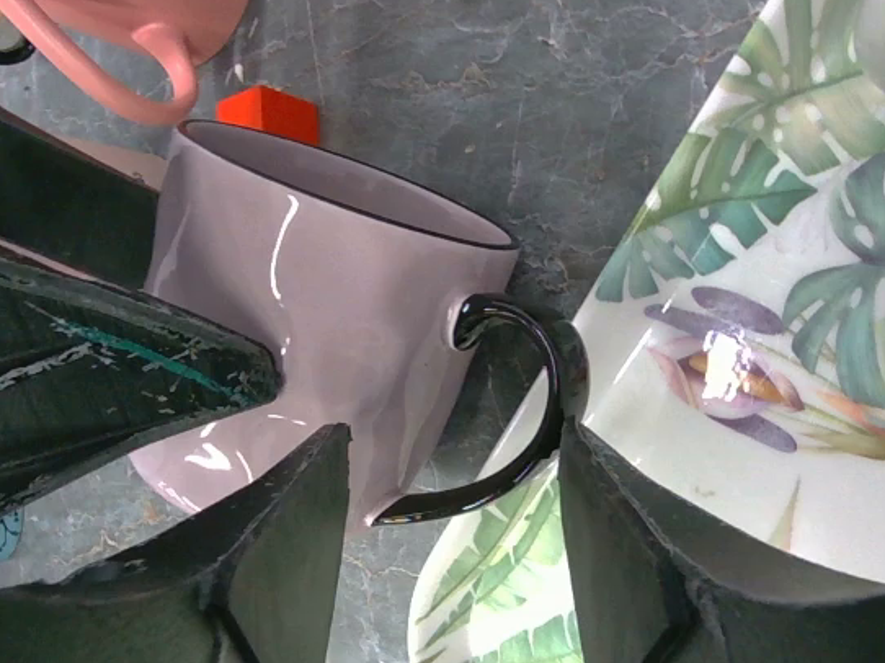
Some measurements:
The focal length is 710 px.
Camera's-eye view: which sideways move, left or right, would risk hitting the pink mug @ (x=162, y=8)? left
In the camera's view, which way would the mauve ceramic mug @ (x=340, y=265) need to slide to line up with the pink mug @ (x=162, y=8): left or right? left
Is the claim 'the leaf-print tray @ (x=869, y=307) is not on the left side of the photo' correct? yes
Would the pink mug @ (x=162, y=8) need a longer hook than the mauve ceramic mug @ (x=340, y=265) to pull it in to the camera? yes
